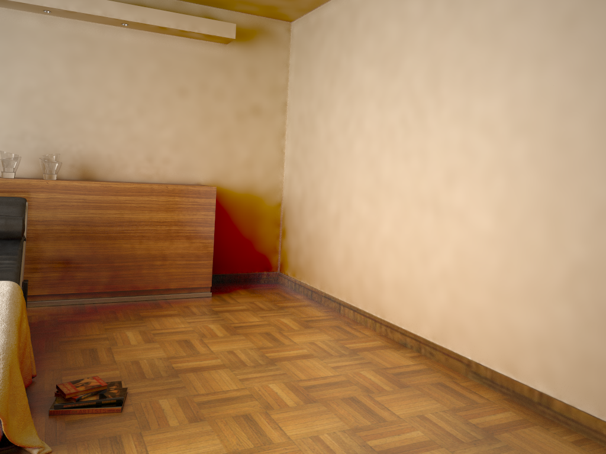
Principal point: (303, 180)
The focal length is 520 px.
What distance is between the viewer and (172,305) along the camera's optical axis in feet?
12.8

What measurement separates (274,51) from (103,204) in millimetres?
2113

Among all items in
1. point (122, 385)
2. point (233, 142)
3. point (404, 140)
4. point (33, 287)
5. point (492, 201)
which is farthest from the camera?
point (233, 142)

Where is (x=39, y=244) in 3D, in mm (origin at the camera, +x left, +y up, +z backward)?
(1850, -454, -3677)

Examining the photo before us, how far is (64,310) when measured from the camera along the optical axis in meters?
3.64

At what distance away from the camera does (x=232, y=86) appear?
4.73 m

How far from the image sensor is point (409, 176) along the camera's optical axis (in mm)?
3270

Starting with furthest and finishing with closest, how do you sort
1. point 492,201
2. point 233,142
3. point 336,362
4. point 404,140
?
point 233,142 → point 404,140 → point 336,362 → point 492,201

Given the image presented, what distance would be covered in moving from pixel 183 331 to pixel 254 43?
2.71m

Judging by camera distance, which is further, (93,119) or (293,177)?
(293,177)

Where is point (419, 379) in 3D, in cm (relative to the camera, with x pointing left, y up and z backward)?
(-60, -103, -269)

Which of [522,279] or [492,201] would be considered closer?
[522,279]

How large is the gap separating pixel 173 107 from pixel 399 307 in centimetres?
254

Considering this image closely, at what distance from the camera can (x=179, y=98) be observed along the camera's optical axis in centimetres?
452

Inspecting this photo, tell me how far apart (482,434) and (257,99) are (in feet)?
11.3

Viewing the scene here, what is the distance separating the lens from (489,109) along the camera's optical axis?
8.87ft

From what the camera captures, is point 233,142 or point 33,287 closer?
point 33,287

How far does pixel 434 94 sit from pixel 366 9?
1.08m

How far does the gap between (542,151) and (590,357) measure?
0.91 metres

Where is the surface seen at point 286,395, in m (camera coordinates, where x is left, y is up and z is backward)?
(0.08, -0.99, -2.41)

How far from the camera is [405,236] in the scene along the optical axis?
329 centimetres

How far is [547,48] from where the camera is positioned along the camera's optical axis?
2409mm

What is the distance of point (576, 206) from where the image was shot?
2.24 meters
